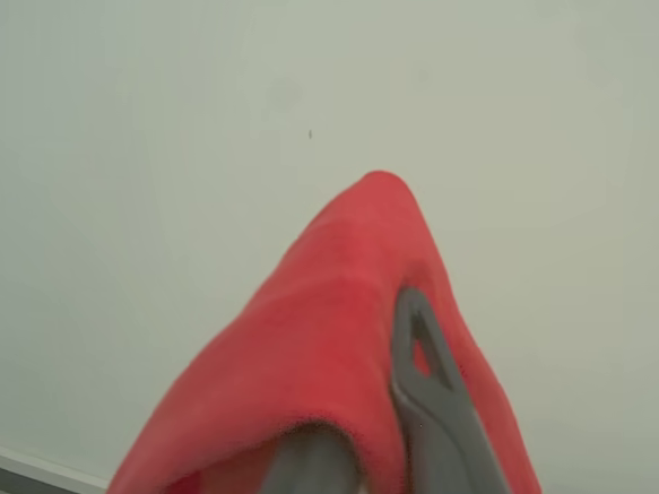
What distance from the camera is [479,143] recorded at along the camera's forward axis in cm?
56.7

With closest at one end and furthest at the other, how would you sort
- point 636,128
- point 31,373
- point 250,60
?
point 636,128, point 250,60, point 31,373

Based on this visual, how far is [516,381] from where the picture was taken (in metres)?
0.60

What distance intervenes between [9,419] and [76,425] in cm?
10.1

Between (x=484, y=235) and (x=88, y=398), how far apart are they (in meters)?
0.55

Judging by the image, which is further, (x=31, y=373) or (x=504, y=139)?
(x=31, y=373)

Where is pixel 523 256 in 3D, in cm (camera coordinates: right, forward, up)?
(21.1, 57.6, -0.8)

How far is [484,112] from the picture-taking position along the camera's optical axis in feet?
1.84

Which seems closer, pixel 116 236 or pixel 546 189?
pixel 546 189

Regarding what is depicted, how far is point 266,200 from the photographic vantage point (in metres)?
0.64

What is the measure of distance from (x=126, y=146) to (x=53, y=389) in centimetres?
34.2

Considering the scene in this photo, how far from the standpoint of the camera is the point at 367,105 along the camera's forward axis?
59.0 centimetres

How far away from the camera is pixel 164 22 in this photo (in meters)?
0.63

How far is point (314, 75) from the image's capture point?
1.961 feet

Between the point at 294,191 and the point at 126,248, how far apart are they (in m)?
0.22

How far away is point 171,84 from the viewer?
0.64m

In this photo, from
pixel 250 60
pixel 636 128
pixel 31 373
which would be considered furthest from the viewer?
pixel 31 373

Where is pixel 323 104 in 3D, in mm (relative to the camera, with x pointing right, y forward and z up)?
(-4, 602, 151)

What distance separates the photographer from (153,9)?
627mm

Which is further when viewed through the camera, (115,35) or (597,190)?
(115,35)

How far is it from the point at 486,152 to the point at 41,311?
0.58 m

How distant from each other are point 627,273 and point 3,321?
76.8cm

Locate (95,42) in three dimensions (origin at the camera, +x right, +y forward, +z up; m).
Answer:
(-0.253, 0.652, 0.223)
